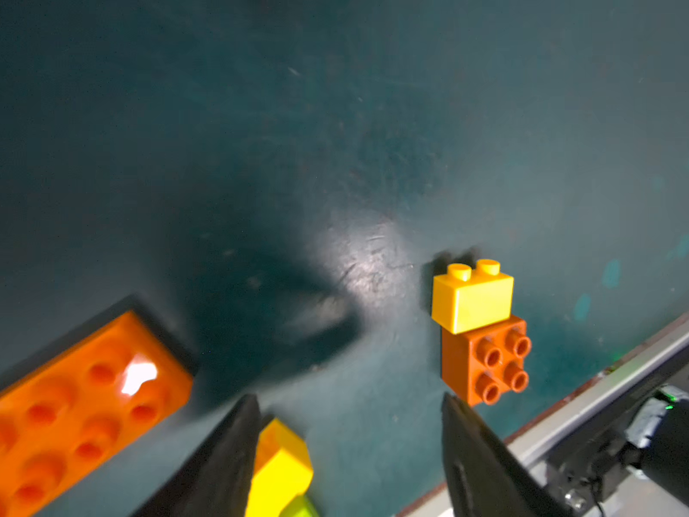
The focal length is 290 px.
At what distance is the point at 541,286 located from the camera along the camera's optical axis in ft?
0.495

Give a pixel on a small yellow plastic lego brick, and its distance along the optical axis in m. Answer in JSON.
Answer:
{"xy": [281, 466], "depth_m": 0.105}

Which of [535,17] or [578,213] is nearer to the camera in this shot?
[535,17]

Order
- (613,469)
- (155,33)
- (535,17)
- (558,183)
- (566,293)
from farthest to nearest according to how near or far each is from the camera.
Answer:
1. (613,469)
2. (566,293)
3. (558,183)
4. (535,17)
5. (155,33)

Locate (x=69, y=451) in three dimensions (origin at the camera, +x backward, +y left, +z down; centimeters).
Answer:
(-8.2, 7.5, 4.9)

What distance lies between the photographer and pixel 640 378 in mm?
212

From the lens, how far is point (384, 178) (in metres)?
0.108

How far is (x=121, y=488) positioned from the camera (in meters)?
0.102

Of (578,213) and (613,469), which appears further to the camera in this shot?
(613,469)

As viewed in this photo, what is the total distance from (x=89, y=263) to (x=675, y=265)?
0.322m

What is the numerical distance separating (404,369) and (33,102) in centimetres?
14.7

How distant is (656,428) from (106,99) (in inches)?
13.79

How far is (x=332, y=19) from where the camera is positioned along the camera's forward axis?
90 millimetres

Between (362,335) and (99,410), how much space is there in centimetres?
8.5

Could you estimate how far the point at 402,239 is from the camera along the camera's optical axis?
117 millimetres

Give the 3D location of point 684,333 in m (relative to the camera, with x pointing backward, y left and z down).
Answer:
(-0.219, -0.267, 0.055)

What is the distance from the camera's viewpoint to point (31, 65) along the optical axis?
72 millimetres

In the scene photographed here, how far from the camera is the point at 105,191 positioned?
82mm
